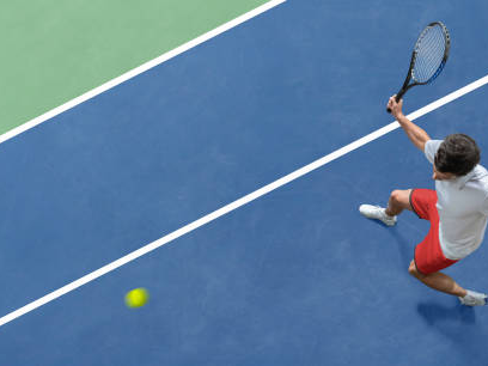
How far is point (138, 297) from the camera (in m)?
10.617
